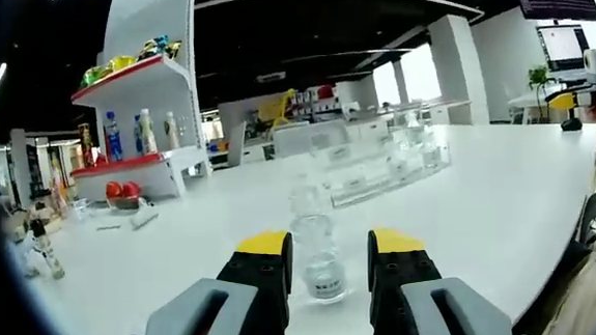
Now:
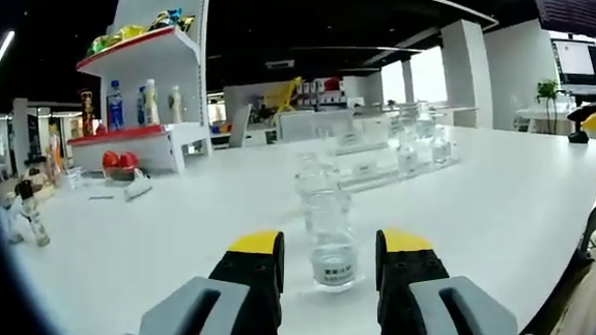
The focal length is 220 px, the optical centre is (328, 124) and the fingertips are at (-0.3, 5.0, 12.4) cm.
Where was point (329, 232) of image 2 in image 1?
[315, 253]
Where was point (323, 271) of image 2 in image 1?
[314, 286]
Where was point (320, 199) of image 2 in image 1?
[304, 226]
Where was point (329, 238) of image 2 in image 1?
[316, 257]
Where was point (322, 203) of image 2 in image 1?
[306, 229]
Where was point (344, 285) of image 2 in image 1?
[335, 297]
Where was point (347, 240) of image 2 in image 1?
[334, 258]
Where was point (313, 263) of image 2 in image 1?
[305, 280]
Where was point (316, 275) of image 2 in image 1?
[309, 290]
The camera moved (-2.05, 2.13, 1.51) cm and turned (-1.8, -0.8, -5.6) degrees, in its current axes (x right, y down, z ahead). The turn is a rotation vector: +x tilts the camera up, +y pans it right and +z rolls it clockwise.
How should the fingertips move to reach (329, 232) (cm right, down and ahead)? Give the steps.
Same point in image 1: (315, 253)
Lens distortion: too large to triangulate
Depth ≈ 15.9 cm
Right of the camera ≈ 0.1 cm
Down from the camera ≈ 8.5 cm
Offset = (right, down, depth) - fingertips = (0.1, 8.5, 15.9) - (-0.3, 5.0, 12.4) = (0.4, 3.5, 3.5) cm
Between the fingers? no
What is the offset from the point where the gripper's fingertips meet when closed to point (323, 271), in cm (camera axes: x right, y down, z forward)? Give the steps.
Same point in image 1: (314, 286)
Lens distortion: too large to triangulate
Depth ≈ 15.1 cm
Right of the camera ≈ -0.4 cm
Down from the camera ≈ 12.0 cm
Offset = (right, down, depth) - fingertips = (-0.4, 12.0, 15.1) - (-0.3, 5.0, 12.4) = (-0.1, 7.0, 2.7) cm
Between the fingers? no
